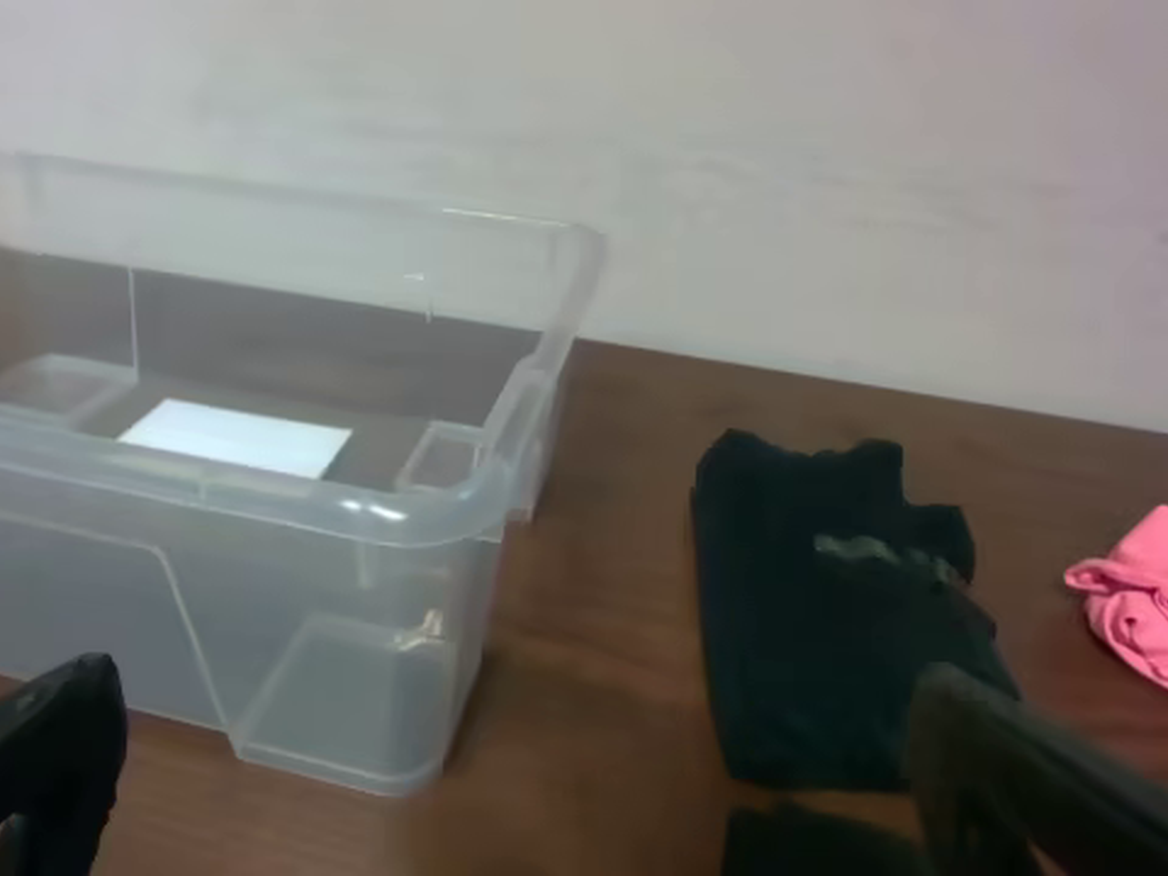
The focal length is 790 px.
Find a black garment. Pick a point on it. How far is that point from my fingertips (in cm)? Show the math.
Where the fingertips would meet: pixel (512, 724), depth ≈ 9.5 cm
Black garment: pixel (838, 568), depth ≈ 33.5 cm
Ahead = object depth − fingertip depth = 33.5 − 9.5 = 24.0 cm
Right of the fingertips ≈ 13.8 cm
Down from the fingertips ≈ 2.2 cm
Total distance = √(ahead² + right² + down²) = √(24.0² + 13.8² + 2.2²) = 27.8 cm
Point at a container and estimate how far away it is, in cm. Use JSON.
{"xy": [10, 302], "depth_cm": 47.8}
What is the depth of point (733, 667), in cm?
31.0
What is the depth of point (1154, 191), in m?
0.499
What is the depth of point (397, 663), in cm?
22.7
